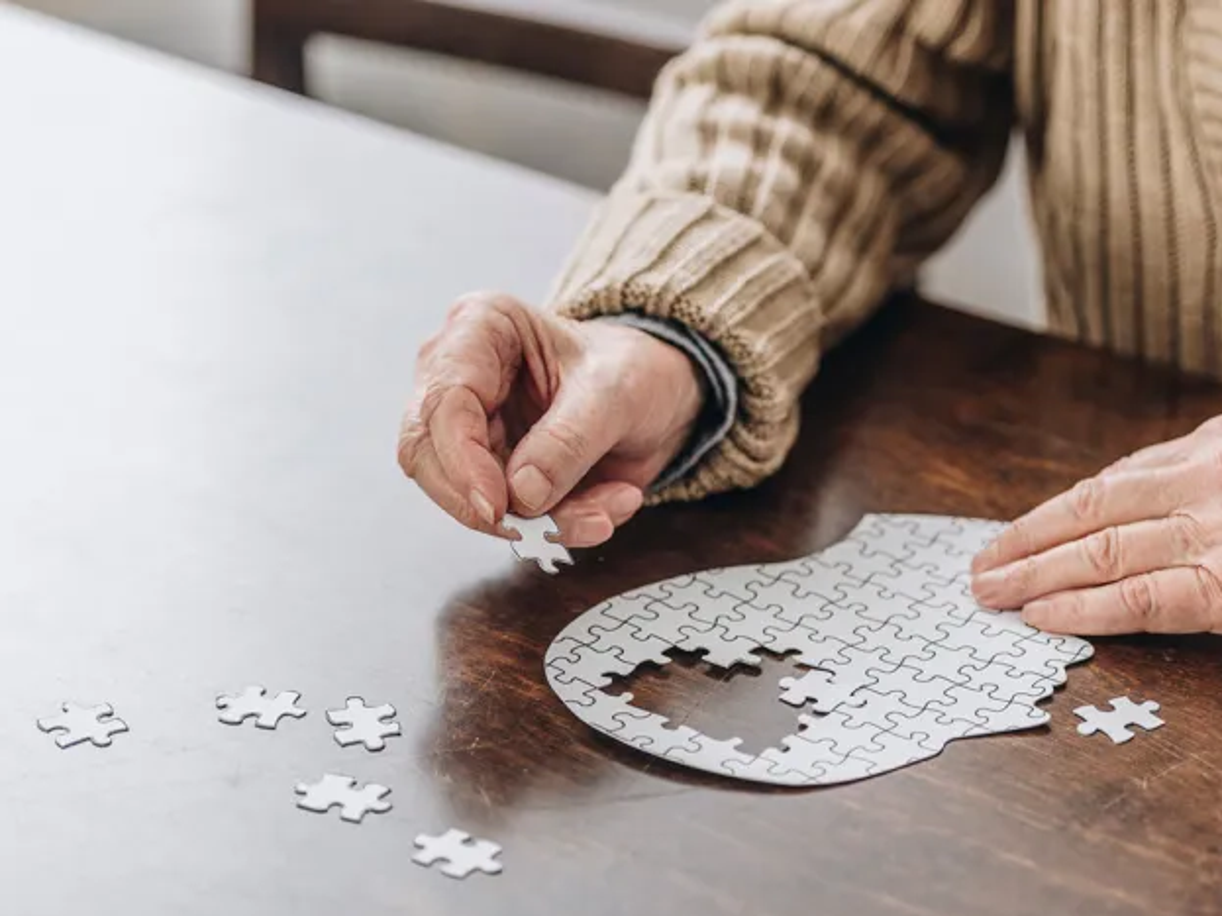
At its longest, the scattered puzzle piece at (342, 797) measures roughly 1.3 in.
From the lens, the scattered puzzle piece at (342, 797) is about 38.8 in away.
